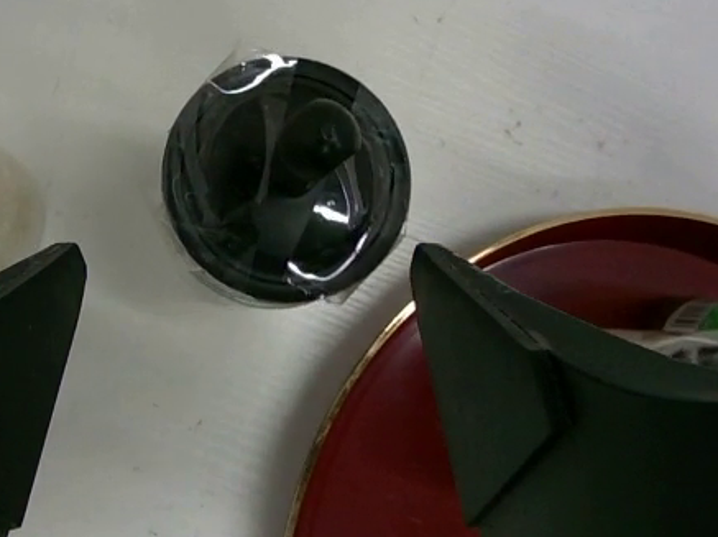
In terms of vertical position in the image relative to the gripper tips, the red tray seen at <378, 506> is further down.
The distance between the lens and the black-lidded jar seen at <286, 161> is 128 mm.
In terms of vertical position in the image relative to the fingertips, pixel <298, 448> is further down.
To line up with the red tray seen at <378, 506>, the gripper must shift right.
